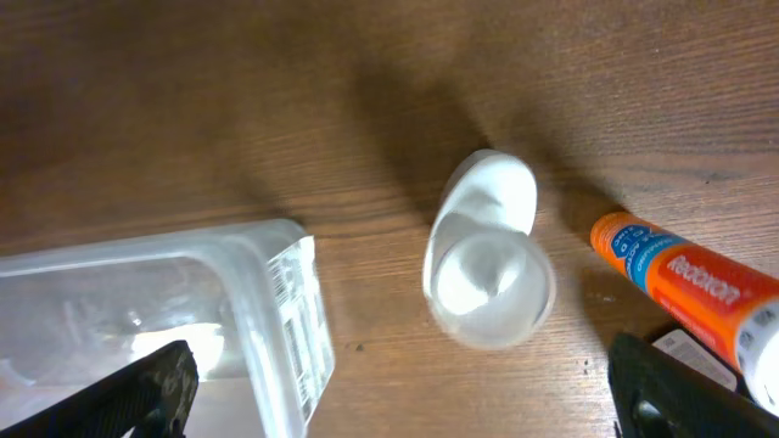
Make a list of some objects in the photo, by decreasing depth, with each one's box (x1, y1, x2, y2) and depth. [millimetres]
- clear plastic container: [0, 220, 335, 438], 158 mm
- orange tube: [590, 213, 779, 372], 110 mm

